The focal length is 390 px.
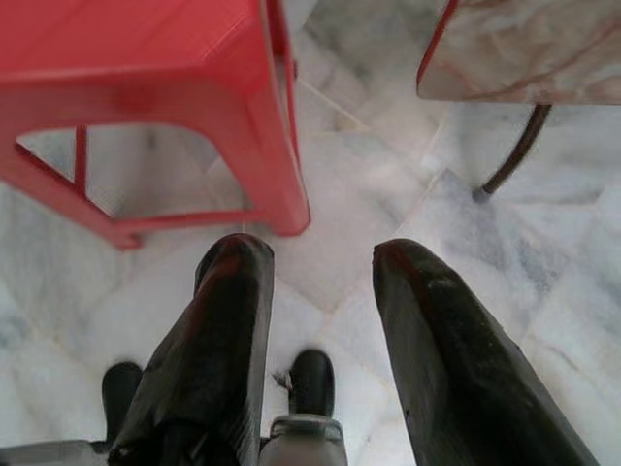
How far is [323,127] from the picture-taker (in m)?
0.686

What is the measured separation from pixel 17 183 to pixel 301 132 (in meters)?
0.429

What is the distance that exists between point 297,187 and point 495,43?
0.871 ft

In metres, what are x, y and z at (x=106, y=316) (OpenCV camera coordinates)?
(-0.326, 0.146, 0.619)

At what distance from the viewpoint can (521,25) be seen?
1.204ft

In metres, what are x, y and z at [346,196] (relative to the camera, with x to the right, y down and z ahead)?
(0.064, -0.051, 0.667)

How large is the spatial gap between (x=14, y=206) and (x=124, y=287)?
23.3 centimetres

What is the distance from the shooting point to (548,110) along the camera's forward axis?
1.704 ft

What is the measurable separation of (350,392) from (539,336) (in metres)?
0.327

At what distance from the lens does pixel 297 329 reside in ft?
2.055

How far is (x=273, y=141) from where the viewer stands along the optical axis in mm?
356

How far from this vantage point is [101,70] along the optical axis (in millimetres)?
237

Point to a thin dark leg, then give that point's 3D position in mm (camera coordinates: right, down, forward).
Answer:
[515,154], at (316, -110, 592)

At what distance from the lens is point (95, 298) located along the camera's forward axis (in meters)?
0.623

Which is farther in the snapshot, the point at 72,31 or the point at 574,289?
the point at 574,289

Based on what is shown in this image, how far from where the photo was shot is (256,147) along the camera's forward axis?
0.353m

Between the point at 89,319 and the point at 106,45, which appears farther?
the point at 89,319

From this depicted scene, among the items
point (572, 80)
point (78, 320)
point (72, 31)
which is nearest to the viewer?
point (72, 31)
